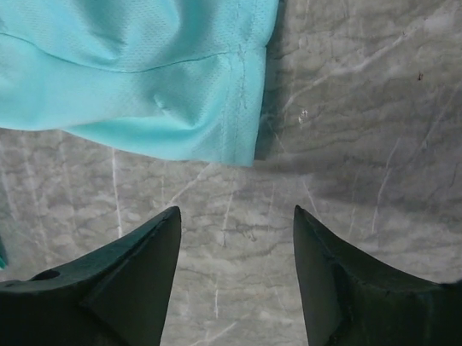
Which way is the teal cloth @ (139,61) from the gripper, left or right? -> My answer: left.
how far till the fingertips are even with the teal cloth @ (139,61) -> It's 37 millimeters.
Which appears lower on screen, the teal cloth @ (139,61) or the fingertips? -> In the photo, the fingertips appear lower than the teal cloth @ (139,61).
